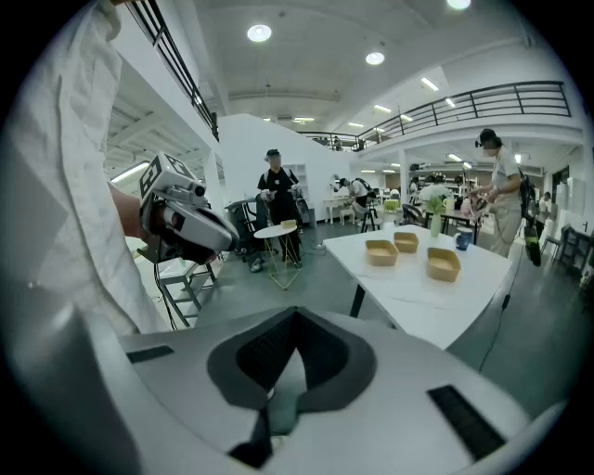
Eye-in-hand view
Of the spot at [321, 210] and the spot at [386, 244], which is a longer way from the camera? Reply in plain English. Measured from the camera, the farther of the spot at [321, 210] and the spot at [386, 244] is the spot at [321, 210].
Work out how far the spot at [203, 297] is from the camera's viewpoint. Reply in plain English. The camera's distance to the spot at [203, 297] comes out to 1.54 m.
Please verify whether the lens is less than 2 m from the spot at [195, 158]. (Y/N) N
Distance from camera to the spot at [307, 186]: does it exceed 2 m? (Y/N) Y
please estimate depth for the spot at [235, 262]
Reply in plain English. From the viewpoint of this photo, the spot at [235, 262] is 2.44 m away.
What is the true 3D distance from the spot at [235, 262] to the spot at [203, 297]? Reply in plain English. Measured in 3D, the distance from the spot at [235, 262] to the spot at [203, 297] is 0.96 m.
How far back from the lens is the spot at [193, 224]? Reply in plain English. The camera is separated from the spot at [193, 224] by 0.14 m.
